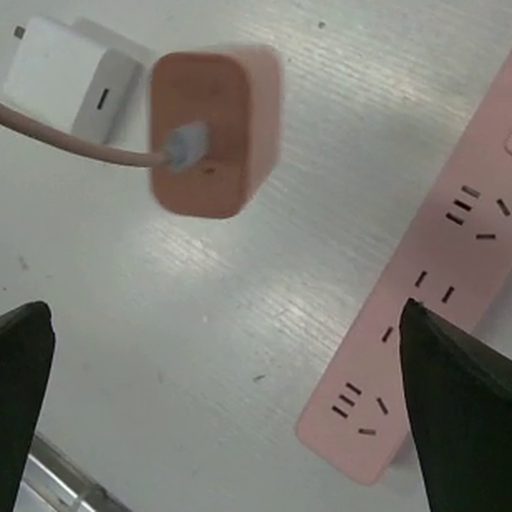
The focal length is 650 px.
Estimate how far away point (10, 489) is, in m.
0.125
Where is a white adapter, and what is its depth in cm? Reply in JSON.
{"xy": [80, 83], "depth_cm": 34.1}
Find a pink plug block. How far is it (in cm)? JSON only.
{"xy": [216, 131], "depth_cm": 16.2}
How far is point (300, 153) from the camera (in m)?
0.323
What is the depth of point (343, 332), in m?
0.315
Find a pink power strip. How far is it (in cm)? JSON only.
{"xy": [464, 252], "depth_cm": 26.6}
